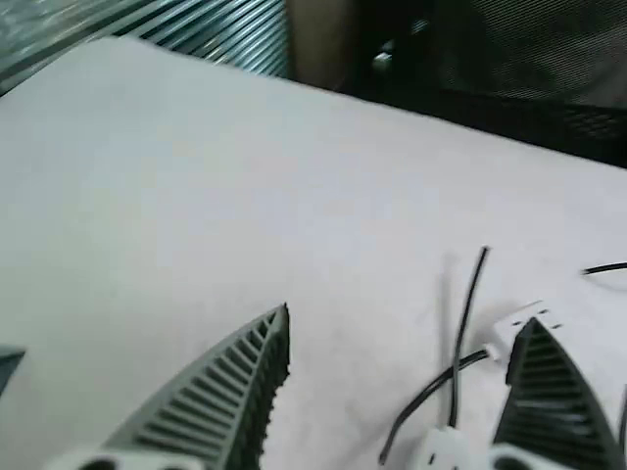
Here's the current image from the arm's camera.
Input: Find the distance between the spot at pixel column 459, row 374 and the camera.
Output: 28.3 centimetres.
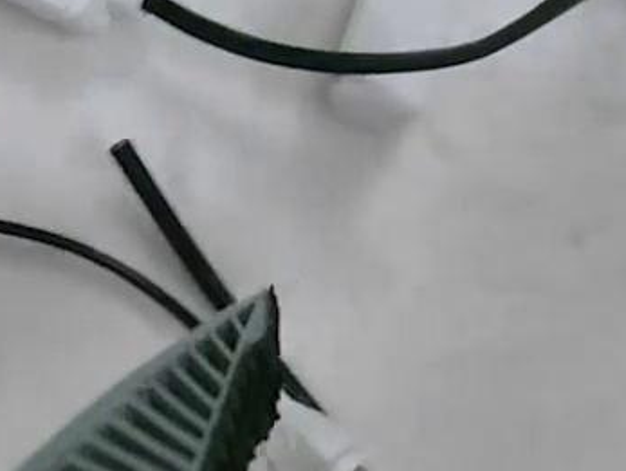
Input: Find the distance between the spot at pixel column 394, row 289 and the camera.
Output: 20.7 centimetres.
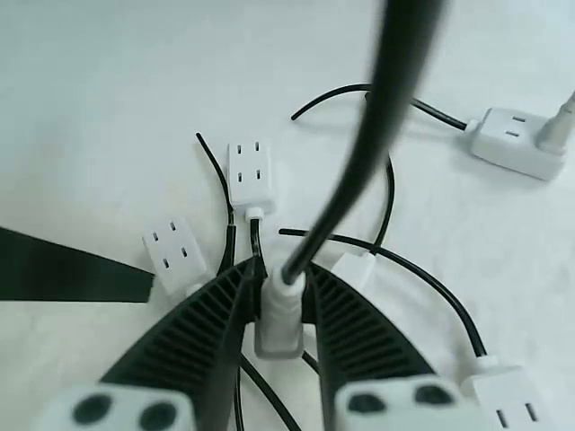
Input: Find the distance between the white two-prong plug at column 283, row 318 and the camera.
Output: 12.5 centimetres.
